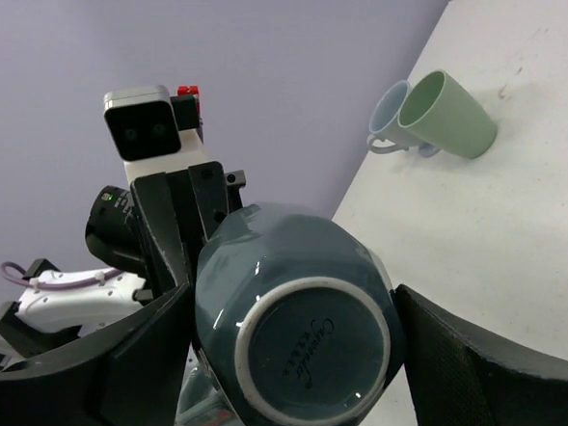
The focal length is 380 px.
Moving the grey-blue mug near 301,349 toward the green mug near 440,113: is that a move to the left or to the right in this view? Right.
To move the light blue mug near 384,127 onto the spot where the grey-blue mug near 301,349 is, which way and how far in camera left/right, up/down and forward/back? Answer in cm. 12.3 centimeters left, 18.6 centimeters down, 43.6 centimeters back.
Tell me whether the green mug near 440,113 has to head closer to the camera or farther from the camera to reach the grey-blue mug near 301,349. Closer.
